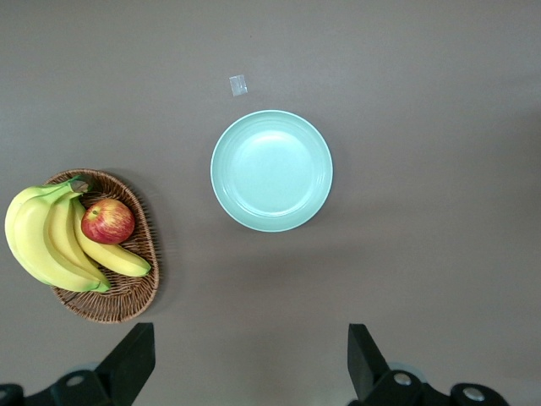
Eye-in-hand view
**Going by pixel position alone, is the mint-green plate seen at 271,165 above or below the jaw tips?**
above

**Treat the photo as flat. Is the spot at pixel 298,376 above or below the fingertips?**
below

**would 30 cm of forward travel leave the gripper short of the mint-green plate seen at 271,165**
yes

